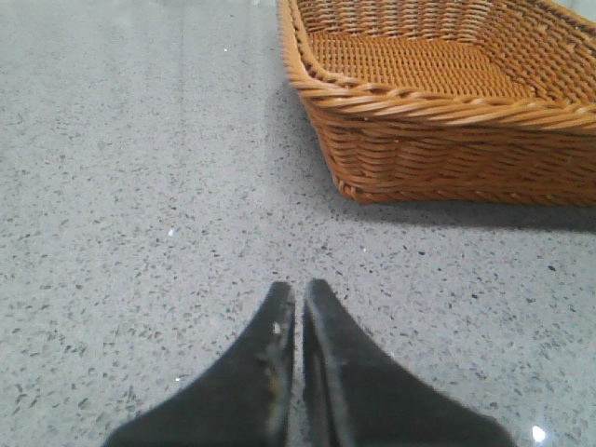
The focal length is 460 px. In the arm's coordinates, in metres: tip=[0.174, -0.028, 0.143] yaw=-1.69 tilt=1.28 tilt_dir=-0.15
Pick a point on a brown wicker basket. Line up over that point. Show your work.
Brown wicker basket: at (447, 140)
Going straight down, the gripper lands at: (279, 417)
Gap right in the picture ≈ 0.062 m
Gap up in the picture ≈ 0.097 m
Picture right, in the arm's axes = (cos(yaw), sin(yaw)) = (cos(-1.69), sin(-1.69)) = (-0.119, -0.993)
Picture up, in the arm's axes = (-sin(yaw), cos(yaw)) = (0.993, -0.119)
Move = gap right · picture right + gap up · picture up = 0.062 · (-0.119, -0.993) + 0.097 · (0.993, -0.119) = (0.089, -0.073) m
Target = tip + move = (0.174, -0.028) + (0.089, -0.073) = (0.263, -0.101) m
Length of the move = √(0.089² + (-0.073)²) = 0.115 m
Lined up to begin with (within 0.02 m)? 0.115 ≥ 0.02, so no
